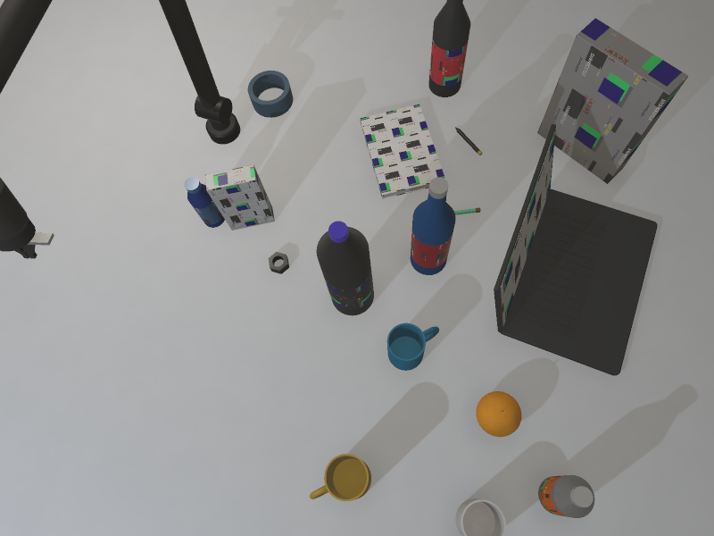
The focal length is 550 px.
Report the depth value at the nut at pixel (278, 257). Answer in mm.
1169 millimeters

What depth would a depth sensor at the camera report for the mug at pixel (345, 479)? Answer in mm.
1006 millimeters

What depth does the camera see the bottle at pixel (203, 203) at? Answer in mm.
1121 millimeters

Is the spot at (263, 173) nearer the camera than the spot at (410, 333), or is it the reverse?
the spot at (410, 333)

